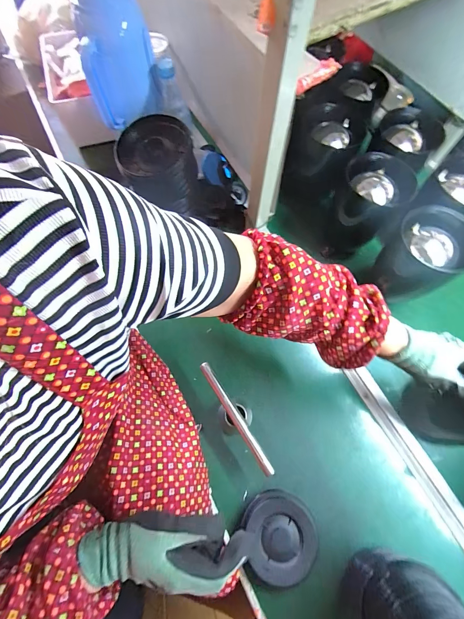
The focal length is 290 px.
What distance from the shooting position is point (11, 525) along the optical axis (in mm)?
252

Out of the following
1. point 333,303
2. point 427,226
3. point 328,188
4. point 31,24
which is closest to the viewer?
point 333,303

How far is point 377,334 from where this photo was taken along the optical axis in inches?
13.44

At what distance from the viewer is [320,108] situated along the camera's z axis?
58.5cm

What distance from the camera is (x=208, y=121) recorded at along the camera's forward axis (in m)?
0.712

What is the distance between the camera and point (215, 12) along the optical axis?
18.30 inches

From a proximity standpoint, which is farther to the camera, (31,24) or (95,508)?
(31,24)

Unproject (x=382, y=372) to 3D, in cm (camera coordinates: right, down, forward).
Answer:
(34.0, 14.2, 64.5)

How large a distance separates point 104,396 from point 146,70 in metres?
0.613

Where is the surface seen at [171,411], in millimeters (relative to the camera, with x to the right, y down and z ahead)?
(-102, 170, 478)

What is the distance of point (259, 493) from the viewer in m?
0.481

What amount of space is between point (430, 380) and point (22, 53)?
1376mm

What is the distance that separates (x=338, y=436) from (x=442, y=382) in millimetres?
239

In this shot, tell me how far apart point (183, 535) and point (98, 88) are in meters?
0.715

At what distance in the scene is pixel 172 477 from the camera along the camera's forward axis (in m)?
0.392

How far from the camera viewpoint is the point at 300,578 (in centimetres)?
42.5

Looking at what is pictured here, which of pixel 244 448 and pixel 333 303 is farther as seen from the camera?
pixel 244 448

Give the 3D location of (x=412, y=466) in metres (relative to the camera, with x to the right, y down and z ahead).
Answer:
(0.324, 0.281, 0.511)

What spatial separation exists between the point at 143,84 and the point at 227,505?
79.8 cm

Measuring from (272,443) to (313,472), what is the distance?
8.5 cm

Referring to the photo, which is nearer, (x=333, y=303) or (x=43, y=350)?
(x=43, y=350)

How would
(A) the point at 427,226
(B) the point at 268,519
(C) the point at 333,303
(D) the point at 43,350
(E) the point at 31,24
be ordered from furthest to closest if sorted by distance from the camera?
(E) the point at 31,24 > (A) the point at 427,226 > (B) the point at 268,519 > (C) the point at 333,303 > (D) the point at 43,350

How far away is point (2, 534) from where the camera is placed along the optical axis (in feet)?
0.809
